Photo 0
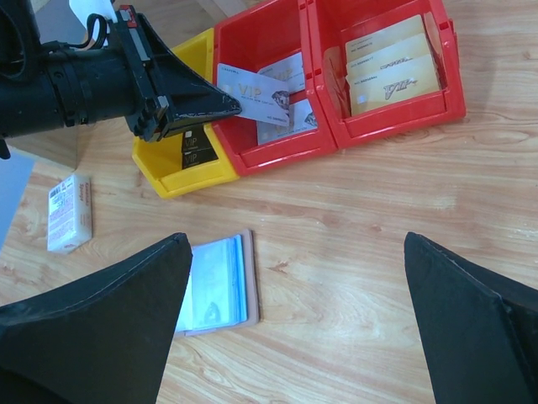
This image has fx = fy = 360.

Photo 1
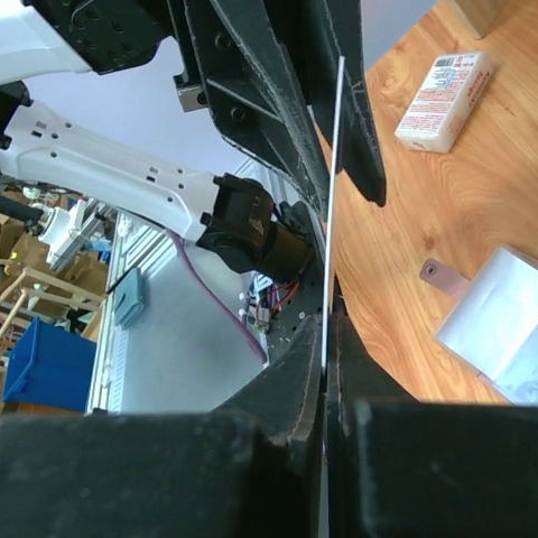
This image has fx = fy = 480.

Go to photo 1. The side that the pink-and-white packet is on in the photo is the right.
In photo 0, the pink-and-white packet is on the left.
